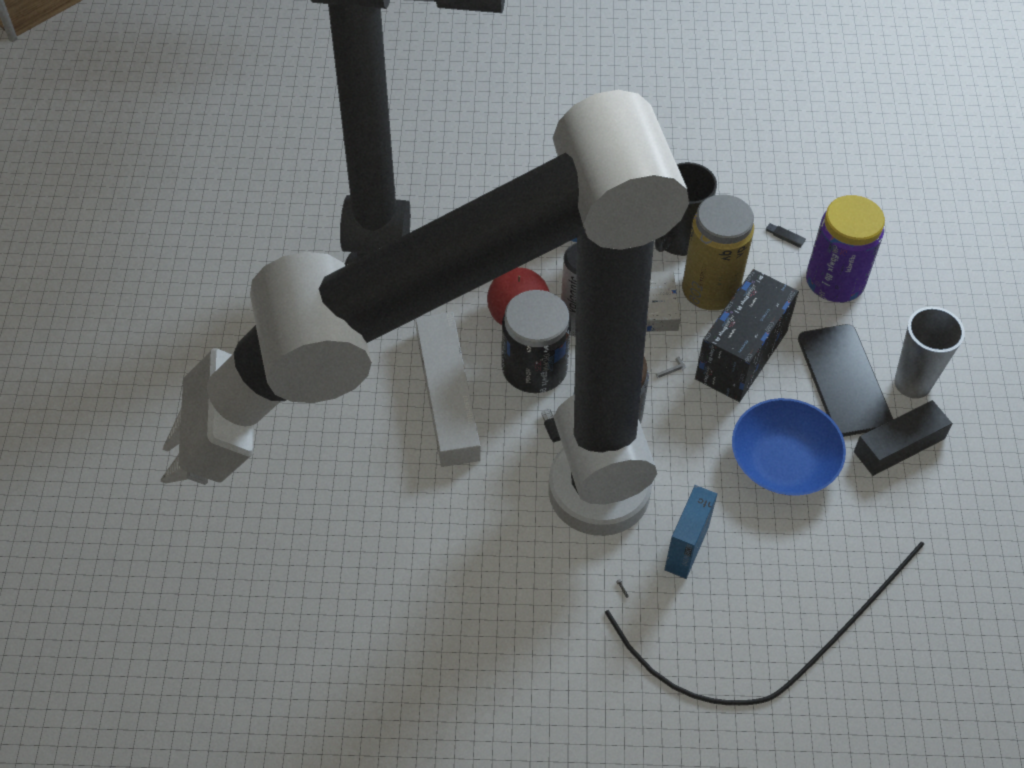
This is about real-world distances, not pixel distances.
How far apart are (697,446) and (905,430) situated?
0.247 meters

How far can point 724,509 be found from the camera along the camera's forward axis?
1708mm

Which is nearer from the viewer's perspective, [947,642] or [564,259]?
[947,642]

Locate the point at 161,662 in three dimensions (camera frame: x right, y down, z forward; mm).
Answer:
(-385, 306, 1594)

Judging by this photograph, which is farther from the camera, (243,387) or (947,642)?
(947,642)

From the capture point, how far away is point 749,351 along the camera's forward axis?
5.672 ft

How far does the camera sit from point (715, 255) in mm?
1772

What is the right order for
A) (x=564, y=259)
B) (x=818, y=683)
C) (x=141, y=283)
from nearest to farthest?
(x=818, y=683)
(x=564, y=259)
(x=141, y=283)

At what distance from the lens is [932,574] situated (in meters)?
1.664

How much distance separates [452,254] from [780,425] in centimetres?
66.9

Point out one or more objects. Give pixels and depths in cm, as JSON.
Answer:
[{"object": "jar", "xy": [845, 248], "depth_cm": 178.6}, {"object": "phone", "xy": [844, 379], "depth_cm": 180.3}]

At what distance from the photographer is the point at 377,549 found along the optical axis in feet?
5.491

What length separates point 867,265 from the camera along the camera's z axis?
5.970ft

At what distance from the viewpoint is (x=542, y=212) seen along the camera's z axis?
1222mm

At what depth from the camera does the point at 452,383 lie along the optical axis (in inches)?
69.26

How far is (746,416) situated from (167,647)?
72.4 cm

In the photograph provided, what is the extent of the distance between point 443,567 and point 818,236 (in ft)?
2.067

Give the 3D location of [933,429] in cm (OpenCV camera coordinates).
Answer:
(50.3, 5.4, 172.9)
